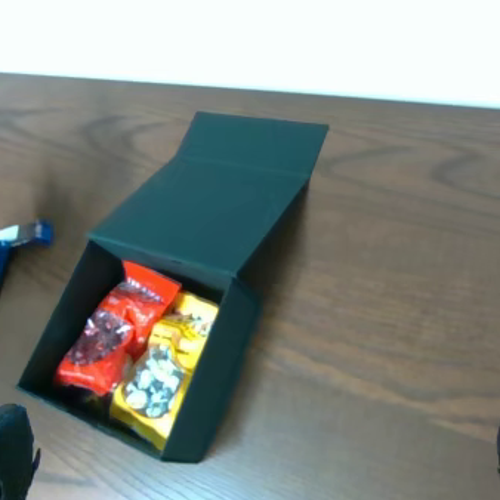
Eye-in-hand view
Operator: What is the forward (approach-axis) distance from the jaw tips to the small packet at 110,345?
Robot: approximately 34.9 centimeters
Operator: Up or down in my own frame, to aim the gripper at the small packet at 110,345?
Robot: down
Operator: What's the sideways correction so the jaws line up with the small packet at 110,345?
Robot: 15.8 centimeters to the left
